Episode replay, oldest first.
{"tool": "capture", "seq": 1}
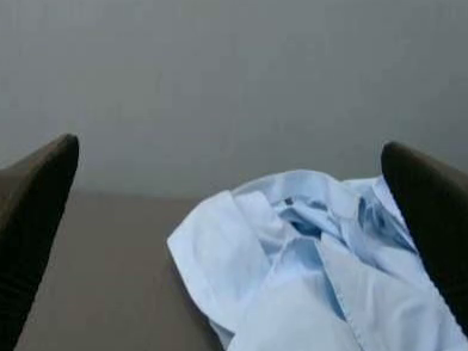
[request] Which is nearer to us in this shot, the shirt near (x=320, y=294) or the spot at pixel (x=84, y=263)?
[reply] shirt near (x=320, y=294)
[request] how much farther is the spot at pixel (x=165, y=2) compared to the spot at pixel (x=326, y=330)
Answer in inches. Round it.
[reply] 14
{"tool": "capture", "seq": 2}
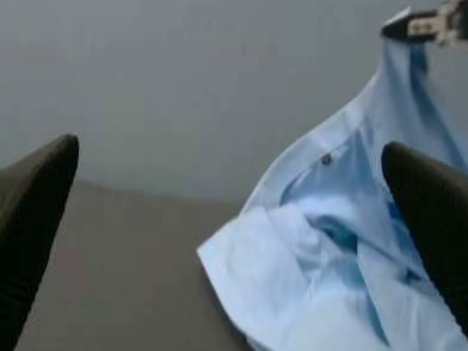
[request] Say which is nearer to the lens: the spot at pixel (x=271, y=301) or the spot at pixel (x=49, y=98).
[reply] spot at pixel (x=271, y=301)
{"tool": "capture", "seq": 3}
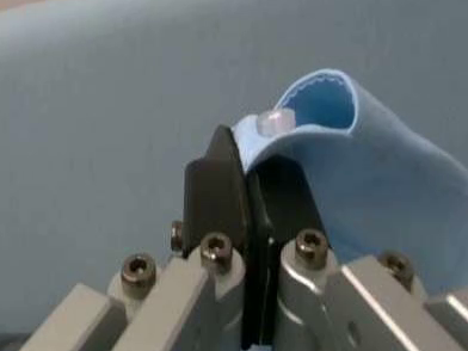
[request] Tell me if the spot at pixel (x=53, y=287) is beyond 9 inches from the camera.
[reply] Yes
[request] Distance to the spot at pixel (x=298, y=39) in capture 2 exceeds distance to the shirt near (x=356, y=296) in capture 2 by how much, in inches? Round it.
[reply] 13
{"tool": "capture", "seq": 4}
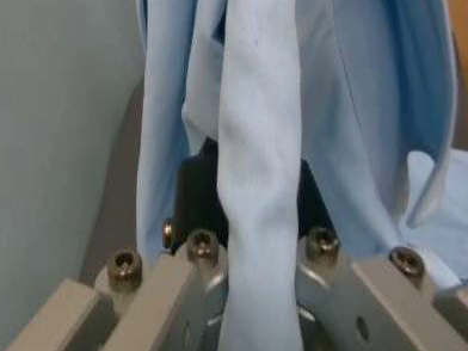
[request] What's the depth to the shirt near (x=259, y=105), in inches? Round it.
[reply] 4
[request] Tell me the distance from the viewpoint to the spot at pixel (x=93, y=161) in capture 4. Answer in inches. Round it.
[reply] 27
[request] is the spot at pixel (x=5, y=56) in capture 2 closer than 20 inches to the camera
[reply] No
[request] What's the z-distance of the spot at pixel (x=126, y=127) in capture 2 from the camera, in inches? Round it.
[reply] 30
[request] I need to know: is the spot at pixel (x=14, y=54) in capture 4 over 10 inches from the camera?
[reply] Yes
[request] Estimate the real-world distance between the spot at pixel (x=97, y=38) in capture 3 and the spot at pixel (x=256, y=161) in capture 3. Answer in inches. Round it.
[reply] 15
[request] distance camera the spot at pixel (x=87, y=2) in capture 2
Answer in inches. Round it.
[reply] 28
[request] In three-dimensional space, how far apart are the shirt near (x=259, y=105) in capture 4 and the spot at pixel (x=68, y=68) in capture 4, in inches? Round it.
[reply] 25
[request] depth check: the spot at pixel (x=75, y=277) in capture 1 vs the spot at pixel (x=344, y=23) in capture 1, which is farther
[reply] spot at pixel (x=344, y=23) in capture 1
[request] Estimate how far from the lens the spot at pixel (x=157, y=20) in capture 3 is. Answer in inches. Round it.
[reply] 17
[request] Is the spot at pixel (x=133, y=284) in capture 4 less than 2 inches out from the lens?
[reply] No
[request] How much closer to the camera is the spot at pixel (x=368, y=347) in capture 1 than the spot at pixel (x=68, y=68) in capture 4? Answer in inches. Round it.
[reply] 11
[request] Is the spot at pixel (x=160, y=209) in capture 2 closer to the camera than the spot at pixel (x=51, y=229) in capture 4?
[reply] No
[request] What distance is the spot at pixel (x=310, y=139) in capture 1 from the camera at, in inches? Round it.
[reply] 30
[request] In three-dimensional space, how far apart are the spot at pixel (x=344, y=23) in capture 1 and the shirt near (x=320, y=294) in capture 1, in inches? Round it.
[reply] 18
